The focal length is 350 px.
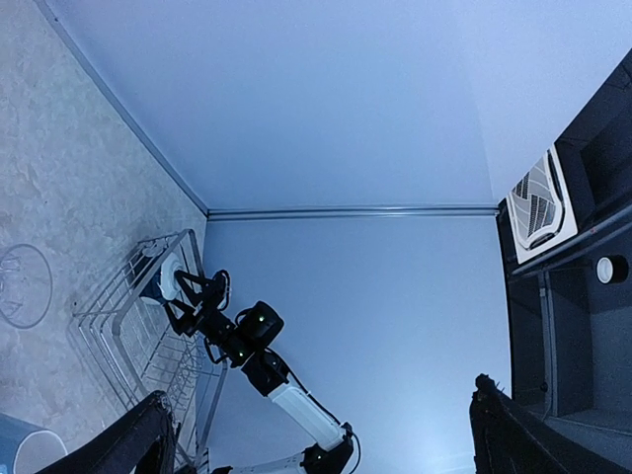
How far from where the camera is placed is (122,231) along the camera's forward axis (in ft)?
1.893

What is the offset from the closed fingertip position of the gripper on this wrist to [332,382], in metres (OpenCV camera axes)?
(0.042, 0.358, 0.835)

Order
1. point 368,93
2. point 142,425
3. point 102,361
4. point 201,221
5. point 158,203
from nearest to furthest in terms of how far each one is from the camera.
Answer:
point 142,425
point 102,361
point 368,93
point 158,203
point 201,221

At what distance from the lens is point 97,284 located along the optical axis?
49.0cm

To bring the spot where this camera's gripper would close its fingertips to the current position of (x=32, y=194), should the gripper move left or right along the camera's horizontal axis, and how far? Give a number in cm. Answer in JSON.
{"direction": "left", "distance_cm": 37.2}

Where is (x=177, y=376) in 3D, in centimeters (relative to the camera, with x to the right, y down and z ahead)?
(-33.5, 33.3, 74.8)

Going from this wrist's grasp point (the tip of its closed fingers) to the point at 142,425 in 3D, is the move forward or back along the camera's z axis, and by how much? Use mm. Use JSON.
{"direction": "back", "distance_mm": 19}

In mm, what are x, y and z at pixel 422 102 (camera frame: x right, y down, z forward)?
(195, -252, 597)

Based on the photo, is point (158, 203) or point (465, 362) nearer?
point (158, 203)

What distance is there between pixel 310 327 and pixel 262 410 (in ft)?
0.932

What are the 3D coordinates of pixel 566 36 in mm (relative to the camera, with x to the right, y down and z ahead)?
(395, -319, 387)

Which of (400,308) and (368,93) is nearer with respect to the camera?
(368,93)

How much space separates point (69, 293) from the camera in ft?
1.376

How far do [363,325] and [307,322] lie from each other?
0.162m

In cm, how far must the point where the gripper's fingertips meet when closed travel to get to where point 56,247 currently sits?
47.8

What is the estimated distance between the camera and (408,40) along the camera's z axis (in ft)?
1.505

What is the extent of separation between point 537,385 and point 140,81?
346.9 cm

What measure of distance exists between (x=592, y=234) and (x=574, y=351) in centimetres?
120.6

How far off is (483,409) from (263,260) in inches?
39.30

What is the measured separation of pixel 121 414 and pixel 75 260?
0.294m

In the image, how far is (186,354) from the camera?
0.816m

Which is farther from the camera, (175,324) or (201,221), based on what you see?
(201,221)

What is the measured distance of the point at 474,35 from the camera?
431 mm

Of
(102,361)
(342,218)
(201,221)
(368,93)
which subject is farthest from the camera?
(342,218)

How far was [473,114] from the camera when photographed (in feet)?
2.030

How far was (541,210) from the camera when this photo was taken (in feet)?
6.971

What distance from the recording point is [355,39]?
46.2 cm
